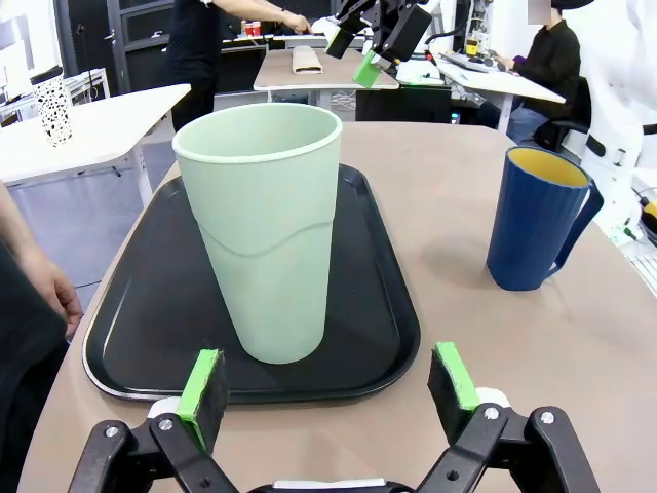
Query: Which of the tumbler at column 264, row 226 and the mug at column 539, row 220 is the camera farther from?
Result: The mug.
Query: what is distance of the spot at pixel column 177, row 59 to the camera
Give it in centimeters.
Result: 154.3 cm.
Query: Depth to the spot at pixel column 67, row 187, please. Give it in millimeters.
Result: 2393 mm.
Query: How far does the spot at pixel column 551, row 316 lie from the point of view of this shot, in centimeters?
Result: 28.9 cm.
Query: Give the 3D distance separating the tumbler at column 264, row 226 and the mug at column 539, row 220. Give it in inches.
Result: 8.5 in.
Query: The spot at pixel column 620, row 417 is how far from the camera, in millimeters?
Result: 202 mm.
